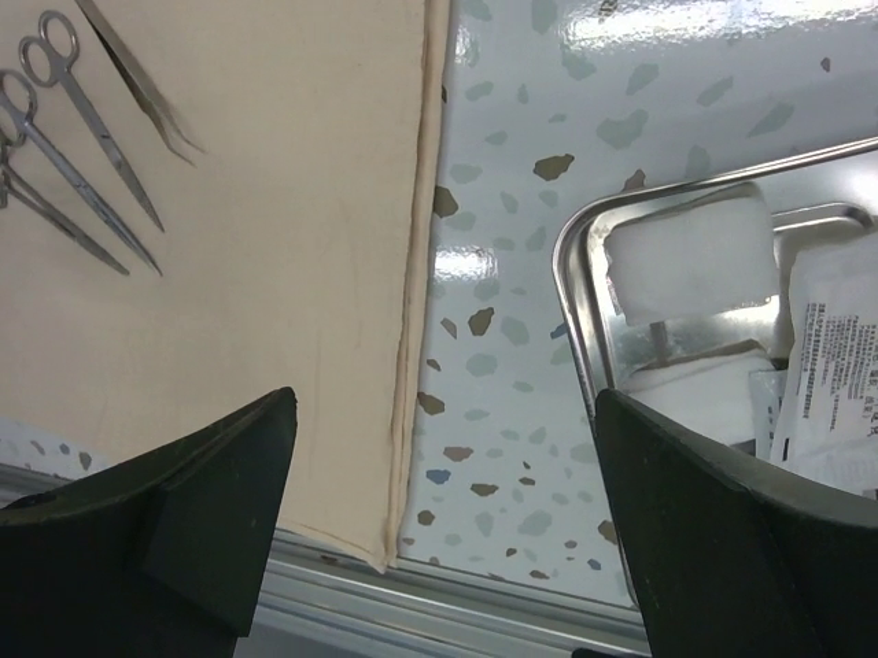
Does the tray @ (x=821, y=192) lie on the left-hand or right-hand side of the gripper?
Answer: Right
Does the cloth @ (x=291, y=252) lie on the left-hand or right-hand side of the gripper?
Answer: Left
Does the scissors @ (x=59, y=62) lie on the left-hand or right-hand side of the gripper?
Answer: Left
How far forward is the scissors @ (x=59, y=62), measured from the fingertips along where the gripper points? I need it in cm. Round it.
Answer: 26 cm
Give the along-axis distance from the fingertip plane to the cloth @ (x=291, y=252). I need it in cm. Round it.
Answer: 16 cm
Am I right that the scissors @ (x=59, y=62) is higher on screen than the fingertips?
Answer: Yes
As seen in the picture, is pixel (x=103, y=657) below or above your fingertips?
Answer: Below
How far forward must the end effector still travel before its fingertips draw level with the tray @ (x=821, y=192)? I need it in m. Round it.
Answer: 0.11 m
